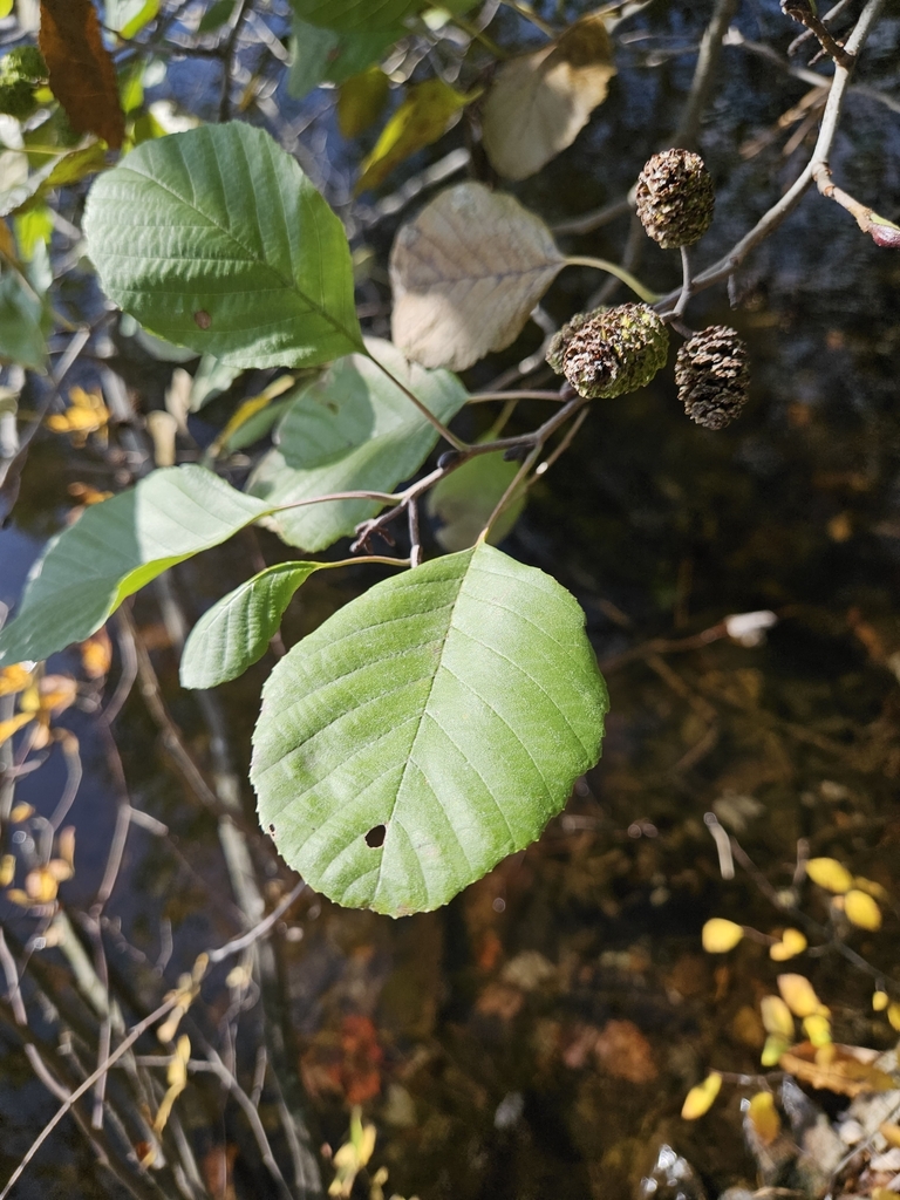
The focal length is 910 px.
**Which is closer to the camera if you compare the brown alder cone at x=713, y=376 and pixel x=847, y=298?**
brown alder cone at x=713, y=376

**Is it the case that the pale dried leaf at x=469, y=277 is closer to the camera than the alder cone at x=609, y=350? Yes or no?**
No.

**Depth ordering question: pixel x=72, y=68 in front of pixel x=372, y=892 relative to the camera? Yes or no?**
No.

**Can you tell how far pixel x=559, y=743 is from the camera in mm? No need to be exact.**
144

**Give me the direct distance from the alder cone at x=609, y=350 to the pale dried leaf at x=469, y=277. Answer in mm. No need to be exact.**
62

